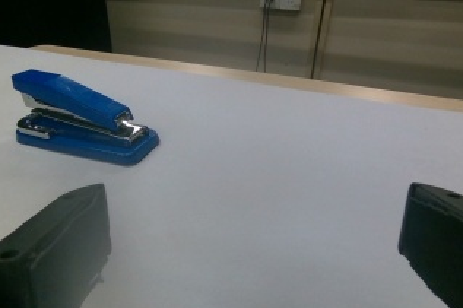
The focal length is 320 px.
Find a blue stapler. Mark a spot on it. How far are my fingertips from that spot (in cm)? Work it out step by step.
Where the fingertips would meet: pixel (250, 199), depth ≈ 11.2 cm
Blue stapler: pixel (76, 124), depth ≈ 27.8 cm
Forward = object depth − fingertip depth = 27.8 − 11.2 = 16.6 cm
Right of the fingertips ≈ -14.0 cm
Down from the fingertips ≈ -5.3 cm
Total distance = √(forward² + right² + down²) = √(16.6² + (-14.0)² + (-5.3)²) = 22.4 cm
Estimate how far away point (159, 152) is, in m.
0.282
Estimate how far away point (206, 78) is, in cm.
43.2
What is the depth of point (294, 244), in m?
0.198
